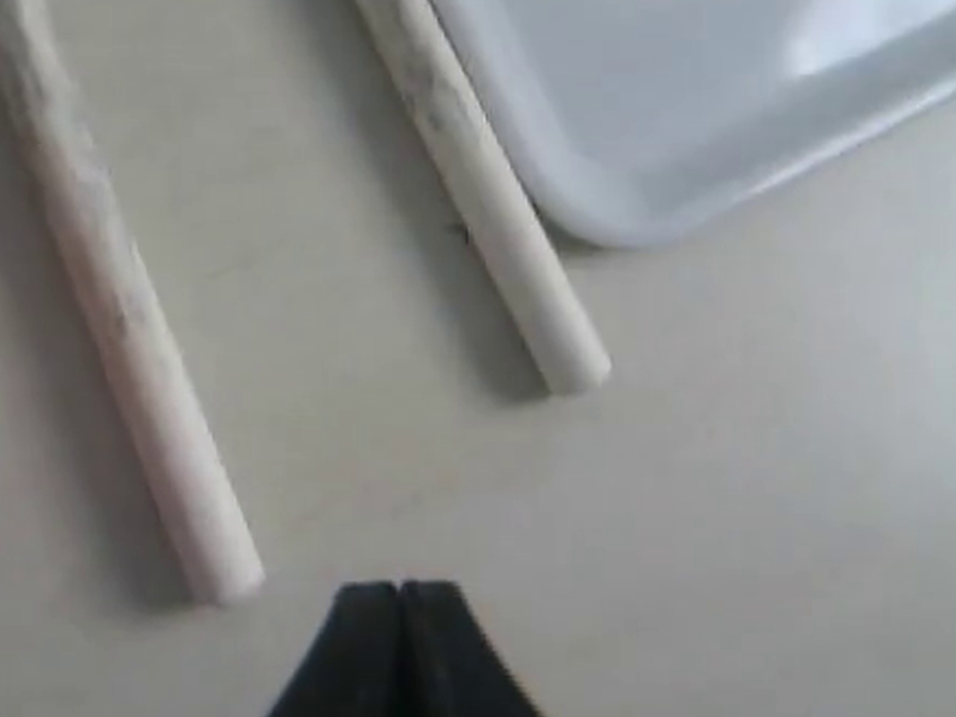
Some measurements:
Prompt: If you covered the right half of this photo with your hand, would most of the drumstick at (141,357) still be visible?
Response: yes

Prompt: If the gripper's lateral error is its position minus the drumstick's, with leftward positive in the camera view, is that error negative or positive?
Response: negative

